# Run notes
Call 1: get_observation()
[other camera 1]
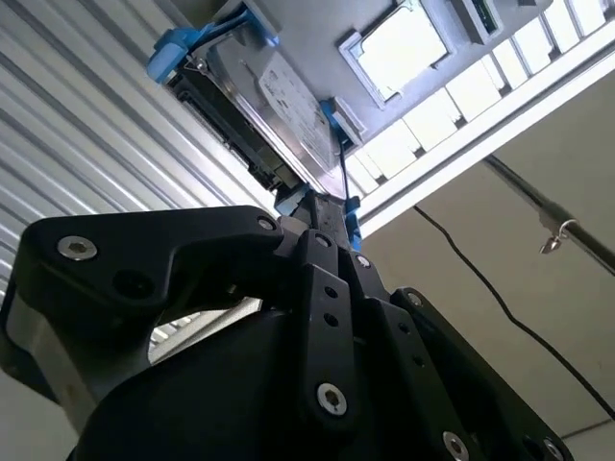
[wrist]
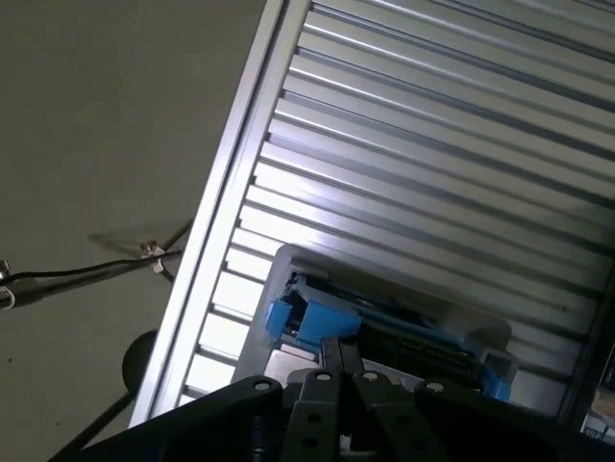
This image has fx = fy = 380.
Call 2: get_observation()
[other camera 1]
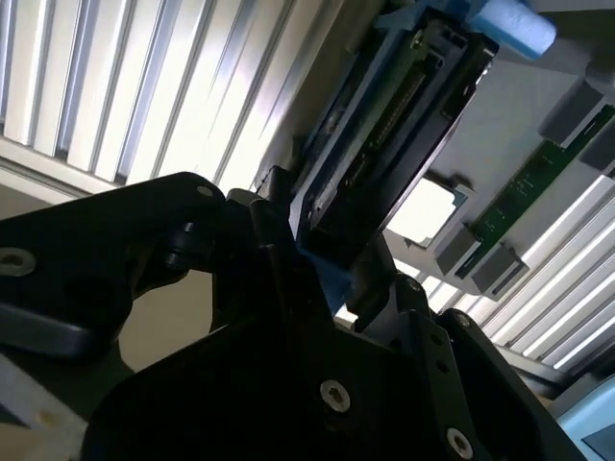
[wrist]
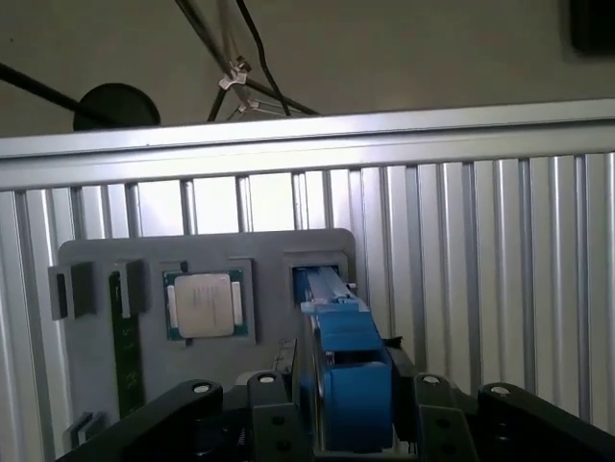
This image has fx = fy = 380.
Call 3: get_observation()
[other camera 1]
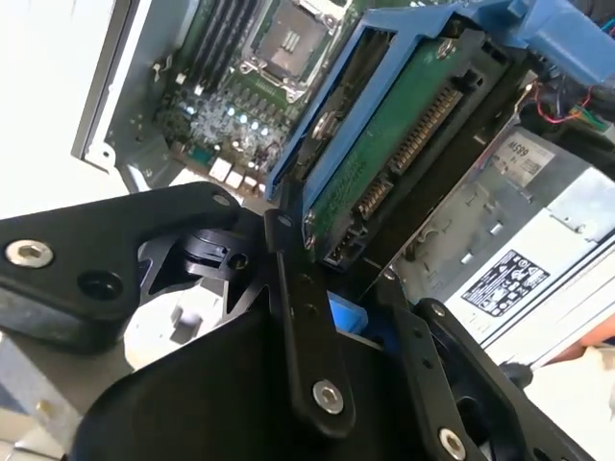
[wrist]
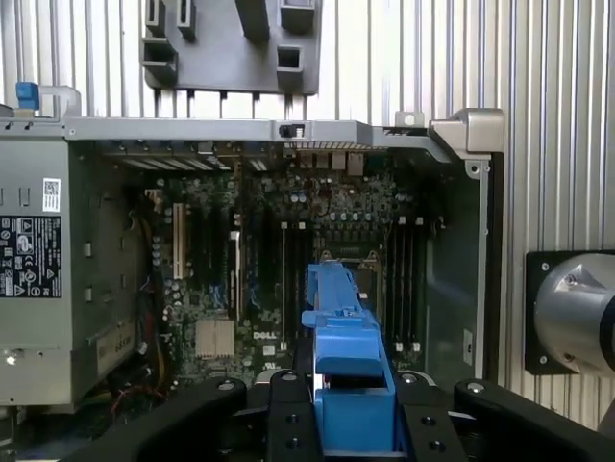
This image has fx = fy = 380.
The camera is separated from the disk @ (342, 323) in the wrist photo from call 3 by 5 inches.
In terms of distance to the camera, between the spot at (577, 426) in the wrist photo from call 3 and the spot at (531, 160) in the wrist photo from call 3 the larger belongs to the spot at (531, 160) in the wrist photo from call 3.
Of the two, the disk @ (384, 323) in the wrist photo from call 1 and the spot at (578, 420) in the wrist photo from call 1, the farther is the spot at (578, 420) in the wrist photo from call 1.
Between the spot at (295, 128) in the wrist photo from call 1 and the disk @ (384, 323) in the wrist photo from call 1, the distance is 8 inches.
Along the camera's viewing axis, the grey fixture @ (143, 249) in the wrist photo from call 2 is 10 inches out.
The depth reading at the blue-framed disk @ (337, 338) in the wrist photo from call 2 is 5 inches.
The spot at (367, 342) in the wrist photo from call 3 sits 5 inches from the camera.
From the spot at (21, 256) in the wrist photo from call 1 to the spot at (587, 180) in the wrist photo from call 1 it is 56 inches.
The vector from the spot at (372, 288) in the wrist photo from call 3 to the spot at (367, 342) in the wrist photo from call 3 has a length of 14 inches.
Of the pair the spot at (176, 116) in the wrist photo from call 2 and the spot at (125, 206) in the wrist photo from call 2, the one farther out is the spot at (176, 116) in the wrist photo from call 2.
